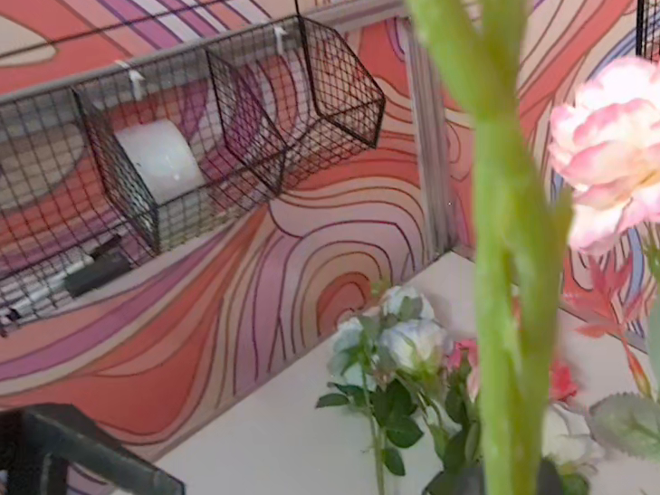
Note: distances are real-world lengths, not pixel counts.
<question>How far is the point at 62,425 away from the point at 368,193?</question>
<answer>64.4cm</answer>
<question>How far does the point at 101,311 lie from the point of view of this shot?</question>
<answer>75.7cm</answer>
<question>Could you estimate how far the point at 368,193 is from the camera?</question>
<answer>89.7cm</answer>
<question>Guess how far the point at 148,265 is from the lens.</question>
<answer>76.5cm</answer>
